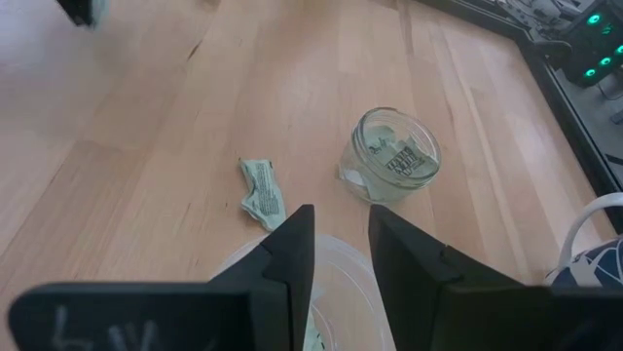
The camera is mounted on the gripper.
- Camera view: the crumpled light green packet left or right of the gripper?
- left
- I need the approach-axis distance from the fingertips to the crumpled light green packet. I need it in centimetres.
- 11.6cm
